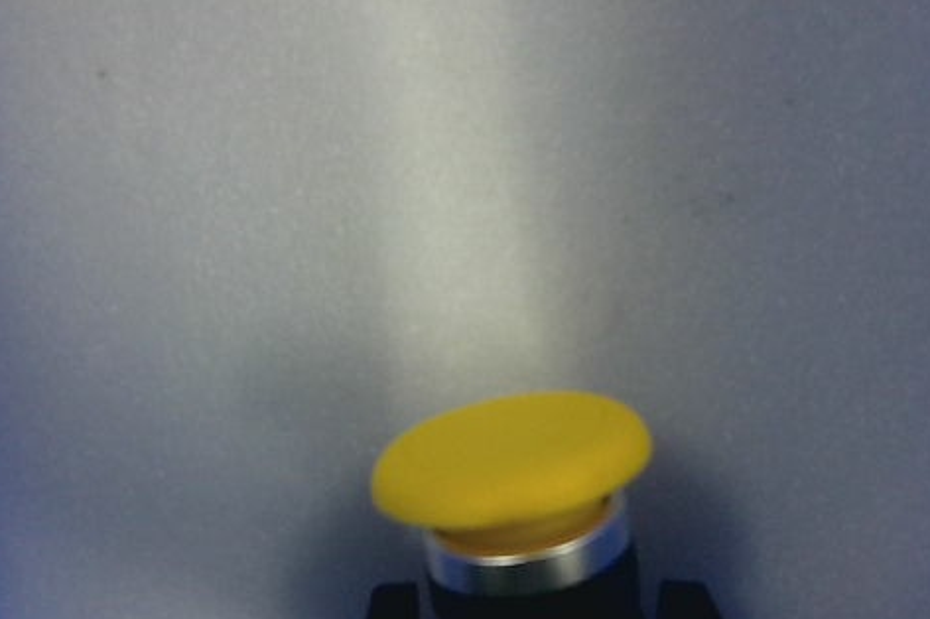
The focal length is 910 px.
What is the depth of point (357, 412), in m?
0.149
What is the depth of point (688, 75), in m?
0.139
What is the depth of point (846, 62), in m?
0.139
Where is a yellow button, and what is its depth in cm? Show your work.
Position in the image: (513, 472)
Edges: (372, 493), (649, 453)
Size in the image = sqrt((649 - 372)^2 + (493 - 453)^2) = 280 px
True size: about 4.0 cm
Depth = focal length * true size / size in the image = 910 * 4.0 / 280 = 13.0 cm
